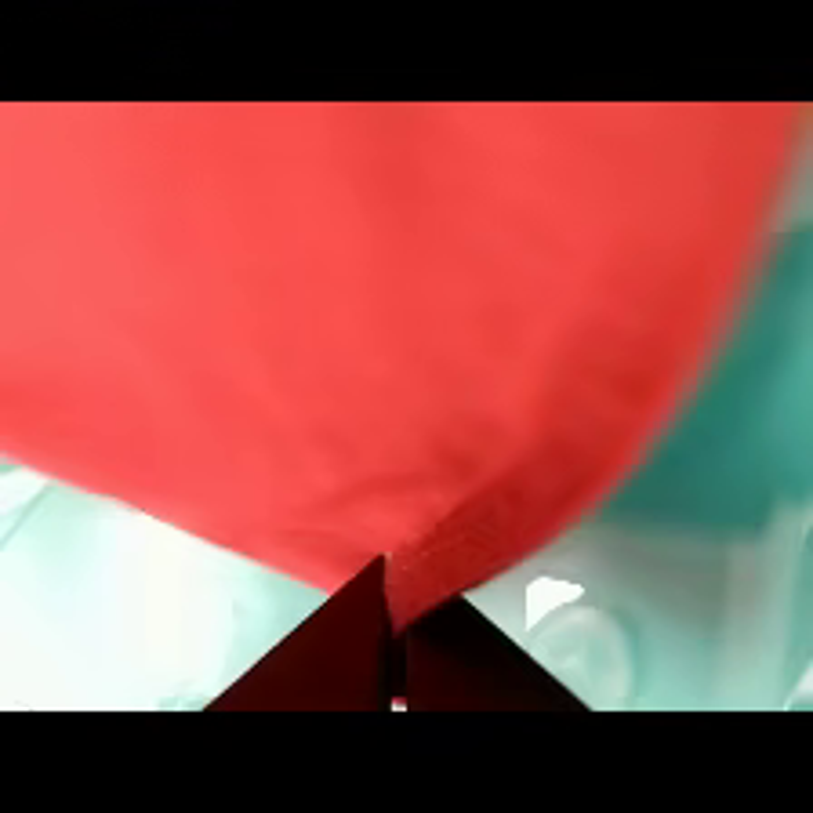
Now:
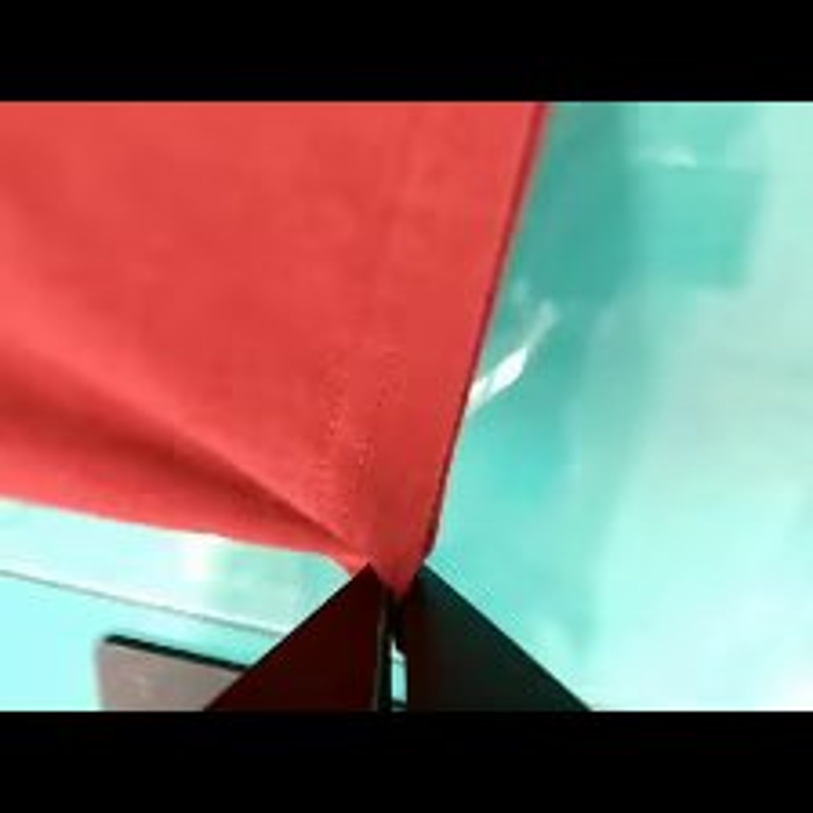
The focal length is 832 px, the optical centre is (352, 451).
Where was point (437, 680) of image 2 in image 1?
on the gripper
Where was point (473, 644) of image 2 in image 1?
on the gripper
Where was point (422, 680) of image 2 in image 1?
on the gripper
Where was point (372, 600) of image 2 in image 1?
on the gripper
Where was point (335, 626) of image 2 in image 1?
on the gripper
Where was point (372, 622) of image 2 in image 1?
on the gripper
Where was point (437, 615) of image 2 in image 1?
on the gripper
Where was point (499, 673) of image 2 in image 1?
on the gripper
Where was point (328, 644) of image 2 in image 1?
on the gripper
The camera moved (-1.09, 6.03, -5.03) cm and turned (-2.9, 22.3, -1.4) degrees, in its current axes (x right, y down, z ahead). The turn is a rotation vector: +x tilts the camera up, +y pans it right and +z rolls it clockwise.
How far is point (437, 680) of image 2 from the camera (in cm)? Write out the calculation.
In image 1: it moves with the camera, so can't triangulate
Depth by eye ≈ 11.6 cm
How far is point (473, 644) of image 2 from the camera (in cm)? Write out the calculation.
In image 1: it moves with the camera, so can't triangulate
Depth by eye ≈ 12.4 cm
